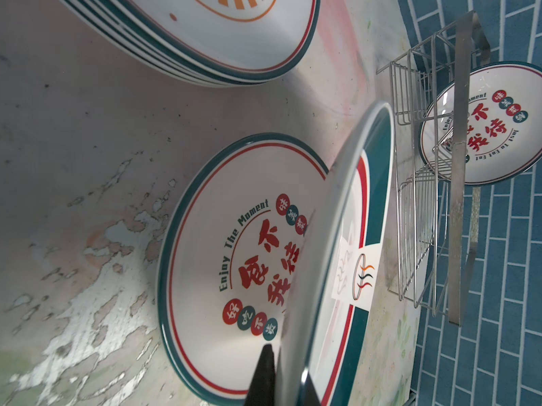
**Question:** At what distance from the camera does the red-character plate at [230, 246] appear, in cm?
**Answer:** 17.2 centimetres.

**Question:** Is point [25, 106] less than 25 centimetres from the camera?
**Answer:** Yes.

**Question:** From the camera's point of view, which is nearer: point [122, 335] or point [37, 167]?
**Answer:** Point [37, 167].

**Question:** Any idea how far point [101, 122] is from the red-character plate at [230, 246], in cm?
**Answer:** 10.2 centimetres.

